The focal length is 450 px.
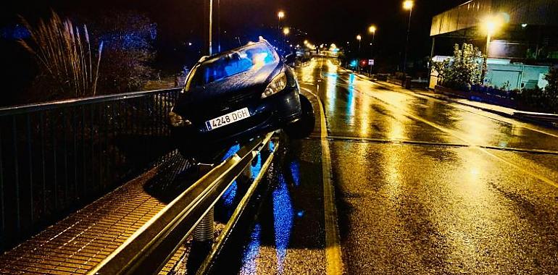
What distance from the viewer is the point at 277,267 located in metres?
3.93

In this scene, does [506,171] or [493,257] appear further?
[506,171]

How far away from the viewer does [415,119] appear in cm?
1608

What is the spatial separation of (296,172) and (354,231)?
8.98 feet

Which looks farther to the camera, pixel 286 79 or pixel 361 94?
pixel 361 94

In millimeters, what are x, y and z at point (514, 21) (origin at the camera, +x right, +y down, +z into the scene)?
(14913, -7376, 28328)

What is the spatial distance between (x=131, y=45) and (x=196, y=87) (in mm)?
10451

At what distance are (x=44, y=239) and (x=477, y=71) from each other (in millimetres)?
30726

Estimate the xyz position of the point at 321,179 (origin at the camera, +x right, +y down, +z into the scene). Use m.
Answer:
(0.68, 0.66, 7.13)

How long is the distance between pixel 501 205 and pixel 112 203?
16.5ft

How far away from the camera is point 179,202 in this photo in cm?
292

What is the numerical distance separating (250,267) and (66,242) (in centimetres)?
177

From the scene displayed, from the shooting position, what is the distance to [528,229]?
16.8ft

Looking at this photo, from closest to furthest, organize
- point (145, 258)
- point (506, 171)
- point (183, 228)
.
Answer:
point (145, 258) < point (183, 228) < point (506, 171)

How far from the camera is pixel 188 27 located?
50.3 metres

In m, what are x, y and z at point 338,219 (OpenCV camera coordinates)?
(0.69, 0.97, 5.25)

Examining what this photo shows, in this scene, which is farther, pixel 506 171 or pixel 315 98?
pixel 315 98

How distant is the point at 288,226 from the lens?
195 inches

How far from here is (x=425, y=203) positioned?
6.00 meters

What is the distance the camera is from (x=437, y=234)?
4.88m

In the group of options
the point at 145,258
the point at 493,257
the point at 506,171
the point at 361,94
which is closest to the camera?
the point at 145,258

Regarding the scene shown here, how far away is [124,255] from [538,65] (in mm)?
36066

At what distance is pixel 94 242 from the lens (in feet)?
13.7
